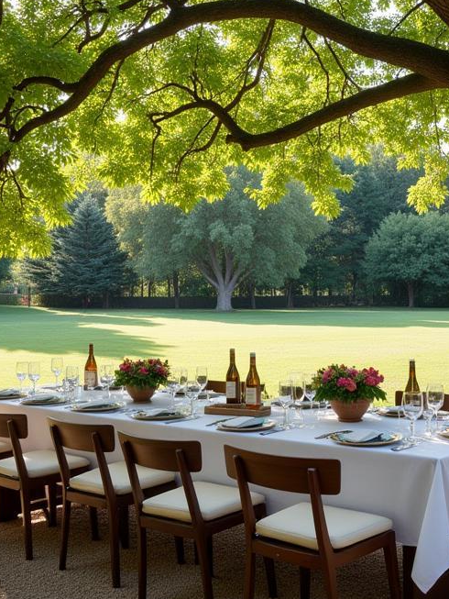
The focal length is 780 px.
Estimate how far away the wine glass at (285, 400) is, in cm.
568.4
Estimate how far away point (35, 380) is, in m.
6.863
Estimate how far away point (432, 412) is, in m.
5.082
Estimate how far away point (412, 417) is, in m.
5.426
